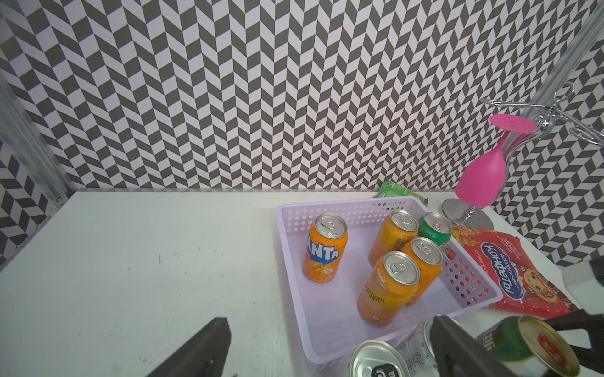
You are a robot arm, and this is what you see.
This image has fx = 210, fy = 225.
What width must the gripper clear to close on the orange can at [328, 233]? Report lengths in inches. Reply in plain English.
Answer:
A grasp on the orange can at [328, 233] requires a jaw opening of about 2.3 in.
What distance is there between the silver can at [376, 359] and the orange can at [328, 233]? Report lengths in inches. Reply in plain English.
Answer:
Taking depth into account, the silver can at [376, 359] and the orange can at [328, 233] are 6.4 in apart.
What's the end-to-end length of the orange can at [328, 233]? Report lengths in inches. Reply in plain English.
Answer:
The actual length of the orange can at [328, 233] is close to 4.7 in.
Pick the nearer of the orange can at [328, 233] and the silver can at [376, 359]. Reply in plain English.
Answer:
Of the orange can at [328, 233] and the silver can at [376, 359], nearest the camera position is the silver can.
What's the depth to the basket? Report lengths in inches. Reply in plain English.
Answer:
Relative to the camera, the basket sits at a depth of 13.5 in.
